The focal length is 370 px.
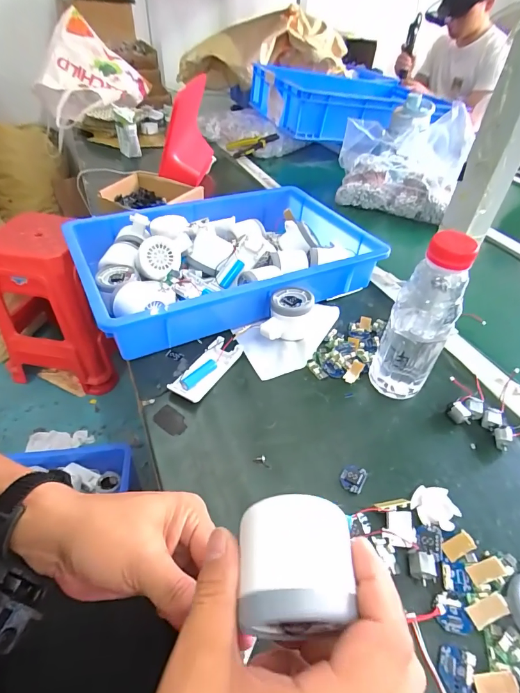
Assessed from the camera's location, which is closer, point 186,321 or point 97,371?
point 186,321

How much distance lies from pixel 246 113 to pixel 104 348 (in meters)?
0.941

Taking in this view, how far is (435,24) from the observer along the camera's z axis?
154.3 cm

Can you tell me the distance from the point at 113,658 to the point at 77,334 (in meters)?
0.963

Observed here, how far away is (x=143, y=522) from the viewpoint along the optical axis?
0.793ft

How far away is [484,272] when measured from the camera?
73.1cm

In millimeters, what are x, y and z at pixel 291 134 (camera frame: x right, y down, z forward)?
(88, -589, 1037)

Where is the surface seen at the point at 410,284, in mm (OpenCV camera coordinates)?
(156, -64, 384)

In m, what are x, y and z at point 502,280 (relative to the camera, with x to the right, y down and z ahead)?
(0.464, -0.127, 0.713)

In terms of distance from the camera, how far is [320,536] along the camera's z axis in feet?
0.595

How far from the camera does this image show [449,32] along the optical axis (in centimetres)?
159.3

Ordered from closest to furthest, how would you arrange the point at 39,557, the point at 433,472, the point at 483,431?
the point at 39,557 < the point at 433,472 < the point at 483,431

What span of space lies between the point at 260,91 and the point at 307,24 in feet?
1.104

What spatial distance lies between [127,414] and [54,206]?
104.7cm

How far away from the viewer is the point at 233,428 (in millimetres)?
409

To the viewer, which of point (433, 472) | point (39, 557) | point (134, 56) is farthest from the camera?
point (134, 56)

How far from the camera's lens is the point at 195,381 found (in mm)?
438

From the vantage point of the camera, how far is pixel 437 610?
29.5 centimetres

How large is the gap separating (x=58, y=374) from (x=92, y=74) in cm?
96.6

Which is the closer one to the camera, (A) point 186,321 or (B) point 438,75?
(A) point 186,321

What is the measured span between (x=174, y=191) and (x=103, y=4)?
3.539 feet

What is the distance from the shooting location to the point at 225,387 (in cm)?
45.0

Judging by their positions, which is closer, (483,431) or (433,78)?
(483,431)
